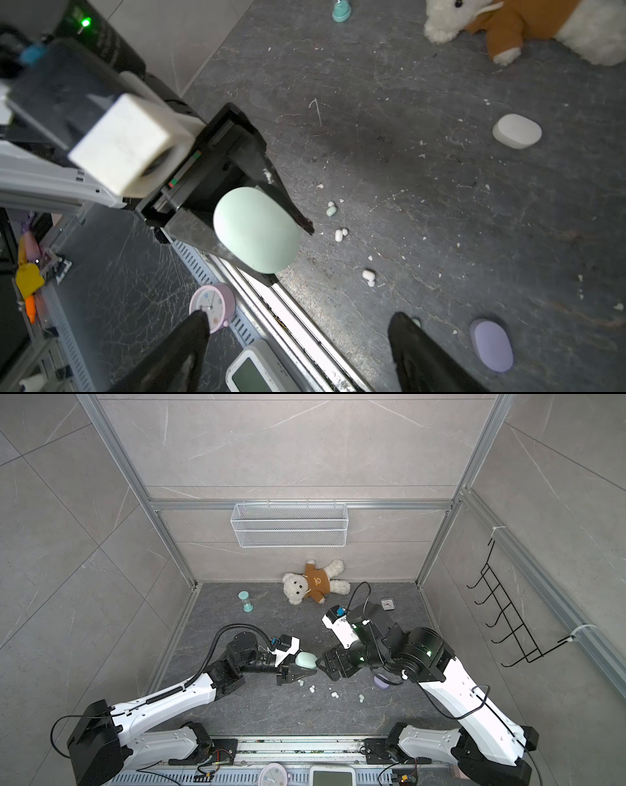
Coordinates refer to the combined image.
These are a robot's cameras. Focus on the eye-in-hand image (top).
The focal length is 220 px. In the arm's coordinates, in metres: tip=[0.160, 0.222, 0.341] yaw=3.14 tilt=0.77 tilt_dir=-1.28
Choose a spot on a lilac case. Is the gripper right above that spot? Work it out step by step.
Lilac case: pixel (492, 345)
Spot straight below the gripper: (346, 274)
Offset right in the image ≈ 0.201 m
Offset up in the image ≈ -0.087 m
Image right, in the arm's axes = (cos(yaw), sin(yaw)) = (cos(3.14), sin(3.14)) = (-1.000, 0.002)
Image up, in the arm's axes = (-sin(yaw), cos(yaw)) = (-0.002, -1.000)
Move = offset right * image right + offset up * image up = 0.201 * (-1.000, 0.002) + (-0.087) * (-0.002, -1.000) = (-0.201, 0.087) m
Goal = tip + move = (0.160, 0.222) + (-0.201, 0.087) = (-0.041, 0.309) m
Length of the move = sqrt((-0.201)^2 + 0.087^2) = 0.219 m
Lined up (within 0.02 m)? 0.219 >= 0.02, so no
